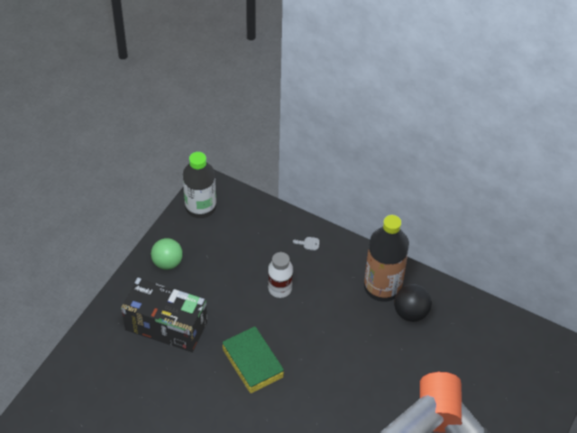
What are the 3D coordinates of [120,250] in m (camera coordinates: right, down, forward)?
(-0.427, 0.086, 2.939)

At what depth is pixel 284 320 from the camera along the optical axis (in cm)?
207.1

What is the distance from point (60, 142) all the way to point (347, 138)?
3.135ft

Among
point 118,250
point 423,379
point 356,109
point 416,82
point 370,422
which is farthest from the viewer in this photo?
point 118,250

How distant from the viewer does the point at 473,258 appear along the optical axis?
2.645 meters

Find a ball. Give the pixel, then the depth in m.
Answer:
(166, 253), 2.091 m

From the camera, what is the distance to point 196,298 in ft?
6.585

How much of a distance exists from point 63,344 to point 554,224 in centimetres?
105.0

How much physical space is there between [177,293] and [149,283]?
0.177 ft

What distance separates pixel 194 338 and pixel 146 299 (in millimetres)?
108

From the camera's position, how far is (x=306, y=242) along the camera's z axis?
2173 mm

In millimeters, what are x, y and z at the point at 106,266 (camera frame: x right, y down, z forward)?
(-456, 126, 2907)

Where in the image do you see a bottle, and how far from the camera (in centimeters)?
(280, 275), 204.9 centimeters

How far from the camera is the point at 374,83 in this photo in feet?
7.858

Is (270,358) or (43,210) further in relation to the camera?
(43,210)

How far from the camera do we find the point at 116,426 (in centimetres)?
193.6

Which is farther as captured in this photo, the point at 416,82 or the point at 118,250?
the point at 118,250

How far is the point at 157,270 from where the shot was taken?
213.2cm

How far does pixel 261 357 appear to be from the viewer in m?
1.993
